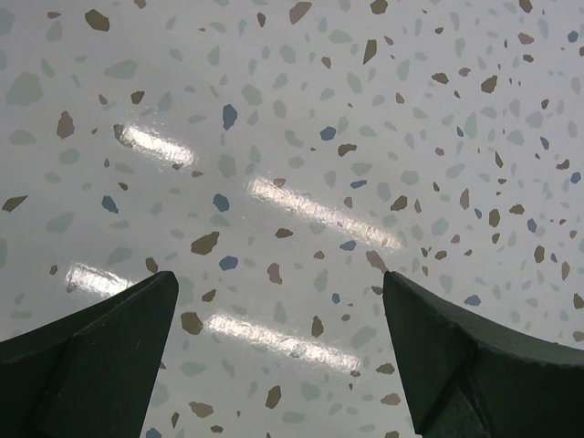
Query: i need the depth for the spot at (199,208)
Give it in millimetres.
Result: Roughly 295 millimetres from the viewpoint.
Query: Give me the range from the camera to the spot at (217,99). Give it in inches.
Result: The spot at (217,99) sits about 11.8 inches away.
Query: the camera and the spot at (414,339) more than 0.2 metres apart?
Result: No.
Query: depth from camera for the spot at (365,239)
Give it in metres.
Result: Maybe 0.331 metres.
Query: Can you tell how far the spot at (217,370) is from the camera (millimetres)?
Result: Approximately 298 millimetres.
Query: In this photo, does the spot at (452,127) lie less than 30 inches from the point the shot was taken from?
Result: Yes.
